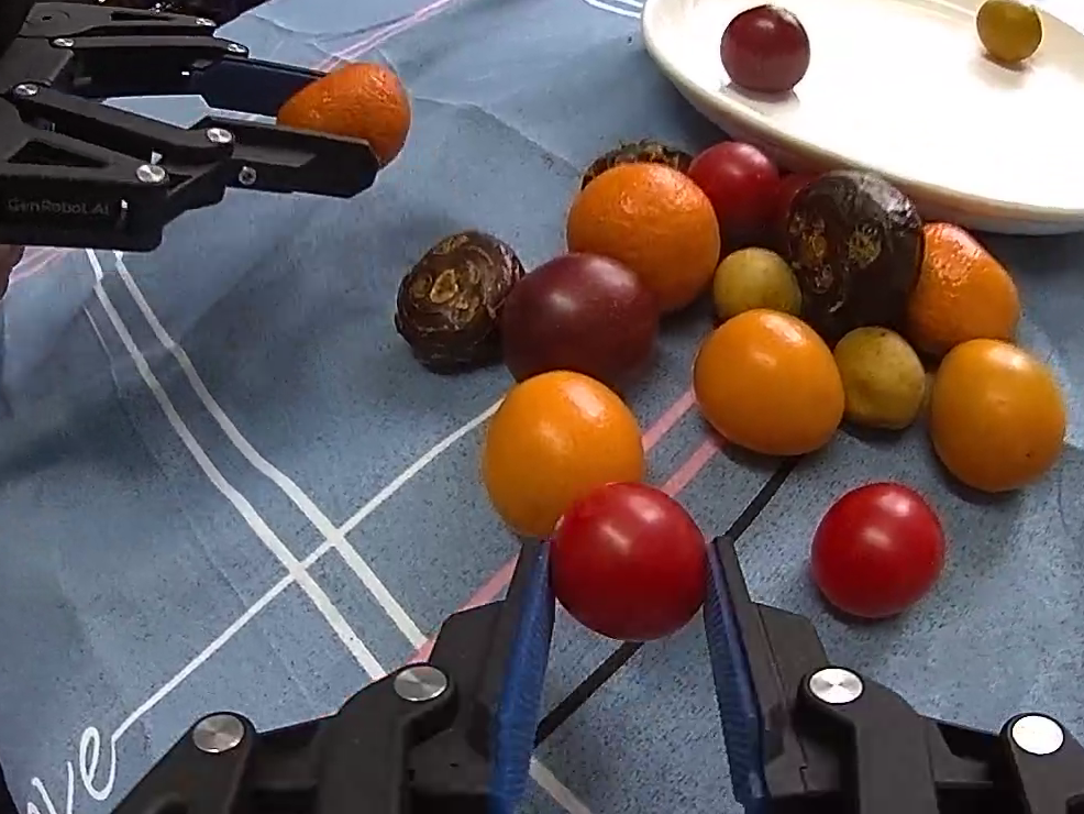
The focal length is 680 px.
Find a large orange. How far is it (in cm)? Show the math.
Pixel: (561, 433)
Edge pixels: (485, 487), (625, 404)
Size in the image = sqrt((625 - 485)^2 + (487 - 404)^2) = 163 px
Actual size: about 3.7 cm
Distance = focal length * actual size / size in the image = 680 * 3.7 / 163 = 15.4 cm
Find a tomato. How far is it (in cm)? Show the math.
Pixel: (628, 552)
Edge pixels: (628, 483), (628, 640)
Size in the image = 640 - 483 = 157 px
Actual size: about 2.8 cm
Distance = focal length * actual size / size in the image = 680 * 2.8 / 157 = 12.1 cm
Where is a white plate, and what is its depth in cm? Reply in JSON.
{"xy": [1050, 145], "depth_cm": 25.2}
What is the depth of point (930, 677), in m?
0.135
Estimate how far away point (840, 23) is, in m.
0.322
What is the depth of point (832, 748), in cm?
6.9
